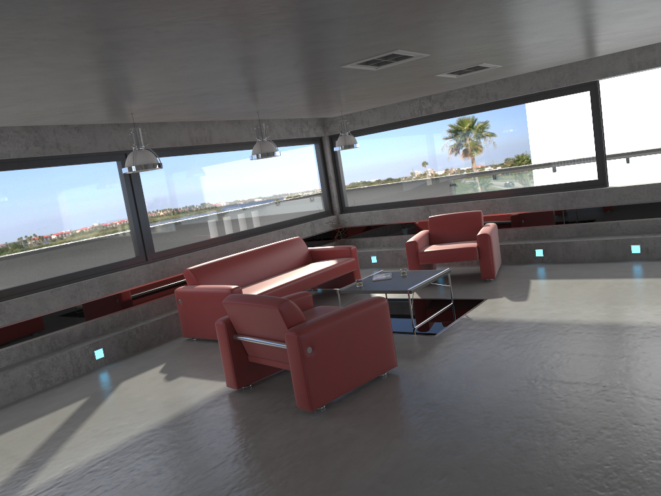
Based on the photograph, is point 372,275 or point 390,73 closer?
point 390,73

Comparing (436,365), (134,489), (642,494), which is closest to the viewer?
(642,494)

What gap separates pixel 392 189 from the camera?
1028 centimetres

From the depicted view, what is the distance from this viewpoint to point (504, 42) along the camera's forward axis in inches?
194

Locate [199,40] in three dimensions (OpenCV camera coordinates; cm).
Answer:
(-76, -120, 330)

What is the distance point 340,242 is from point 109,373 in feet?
18.2

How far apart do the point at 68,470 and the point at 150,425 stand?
711 mm

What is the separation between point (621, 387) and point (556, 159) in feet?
17.3

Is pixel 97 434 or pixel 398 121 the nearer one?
pixel 97 434

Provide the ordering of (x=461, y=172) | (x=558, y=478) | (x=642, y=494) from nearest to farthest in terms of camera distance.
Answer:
(x=642, y=494) → (x=558, y=478) → (x=461, y=172)

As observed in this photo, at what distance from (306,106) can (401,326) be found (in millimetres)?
3036

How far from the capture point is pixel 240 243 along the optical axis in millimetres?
8836

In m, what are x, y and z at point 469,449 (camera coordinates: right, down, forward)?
(0.84, 1.22, 3.47)

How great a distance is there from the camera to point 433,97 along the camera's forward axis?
9.29 meters

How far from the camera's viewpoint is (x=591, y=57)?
680cm

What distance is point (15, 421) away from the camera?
5207 millimetres

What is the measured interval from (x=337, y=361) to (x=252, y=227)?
5141mm

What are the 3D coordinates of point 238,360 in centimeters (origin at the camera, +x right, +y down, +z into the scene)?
(-81, 98, 501)

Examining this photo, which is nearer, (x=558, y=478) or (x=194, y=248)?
(x=558, y=478)

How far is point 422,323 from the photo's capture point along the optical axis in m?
6.27

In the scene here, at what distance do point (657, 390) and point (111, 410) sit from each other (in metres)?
4.36

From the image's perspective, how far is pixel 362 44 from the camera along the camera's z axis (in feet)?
13.4

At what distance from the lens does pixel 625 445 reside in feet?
10.7
